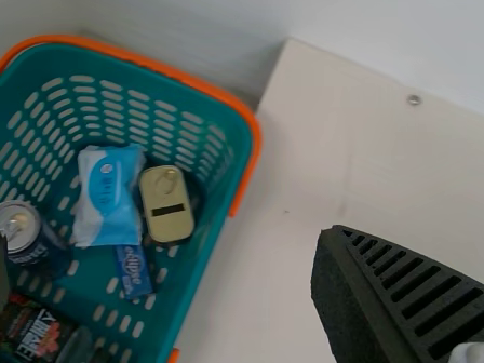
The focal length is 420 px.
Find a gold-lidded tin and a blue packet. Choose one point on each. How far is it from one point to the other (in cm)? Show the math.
Gold-lidded tin: at (167, 203), depth ≈ 54.0 cm
Blue packet: at (106, 195), depth ≈ 52.7 cm
Difference across the image ≈ 7.7 cm
Depth difference = 54.0 − 52.7 = 1.3 cm
Total distance = √(difference across the image² + depth difference²) = √(7.7² + 1.3²) = 7.8 cm
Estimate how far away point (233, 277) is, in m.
0.423
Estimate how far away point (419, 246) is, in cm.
44.9
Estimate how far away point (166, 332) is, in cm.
34.4
